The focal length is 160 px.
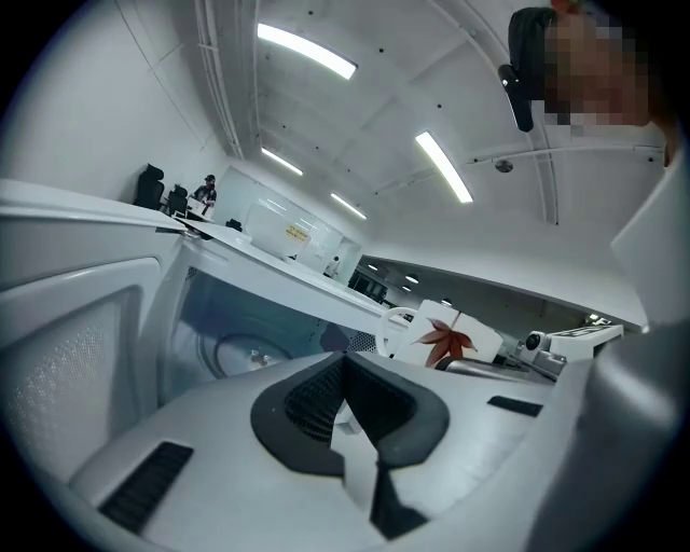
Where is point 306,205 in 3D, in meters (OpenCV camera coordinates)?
(-1.208, -2.223, 4.983)

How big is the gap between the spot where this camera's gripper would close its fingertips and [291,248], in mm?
147

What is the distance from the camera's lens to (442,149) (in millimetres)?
1398

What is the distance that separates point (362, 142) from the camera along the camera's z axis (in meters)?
2.949

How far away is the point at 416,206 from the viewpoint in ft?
13.354

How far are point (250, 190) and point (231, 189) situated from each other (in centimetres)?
59.4

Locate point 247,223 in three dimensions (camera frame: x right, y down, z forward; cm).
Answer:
(-12.3, -6.4, 18.5)

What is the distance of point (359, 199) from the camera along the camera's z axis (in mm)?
5149

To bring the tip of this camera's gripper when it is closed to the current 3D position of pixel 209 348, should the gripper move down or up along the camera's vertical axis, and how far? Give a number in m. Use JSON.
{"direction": "down", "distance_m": 0.079}

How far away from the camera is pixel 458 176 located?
5.230 ft

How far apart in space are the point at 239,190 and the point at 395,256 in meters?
5.033

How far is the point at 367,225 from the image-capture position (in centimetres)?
571.9

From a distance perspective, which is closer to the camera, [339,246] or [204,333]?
[204,333]

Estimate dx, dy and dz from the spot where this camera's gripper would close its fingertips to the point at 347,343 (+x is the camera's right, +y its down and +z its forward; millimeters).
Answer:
(-1, 89, 207)

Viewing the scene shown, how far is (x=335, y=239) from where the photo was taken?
212.98 inches

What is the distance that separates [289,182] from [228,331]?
560.8cm

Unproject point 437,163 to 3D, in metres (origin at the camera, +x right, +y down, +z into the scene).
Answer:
(1.135, -1.350, 1.604)

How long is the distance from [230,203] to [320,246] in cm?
309.3

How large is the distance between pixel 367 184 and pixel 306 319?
4828 millimetres

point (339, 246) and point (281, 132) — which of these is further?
point (339, 246)

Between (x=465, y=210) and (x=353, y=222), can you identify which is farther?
(x=353, y=222)

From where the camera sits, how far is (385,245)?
16.368 ft

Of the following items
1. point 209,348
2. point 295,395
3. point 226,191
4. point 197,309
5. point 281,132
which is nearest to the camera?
point 295,395

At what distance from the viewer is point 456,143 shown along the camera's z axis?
6.087ft

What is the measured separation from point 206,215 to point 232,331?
383.0 cm

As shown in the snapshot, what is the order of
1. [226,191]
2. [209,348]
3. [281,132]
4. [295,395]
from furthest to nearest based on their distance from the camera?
[226,191], [281,132], [209,348], [295,395]

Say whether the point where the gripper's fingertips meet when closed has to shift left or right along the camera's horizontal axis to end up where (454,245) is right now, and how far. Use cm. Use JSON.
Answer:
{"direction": "right", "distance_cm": 243.3}
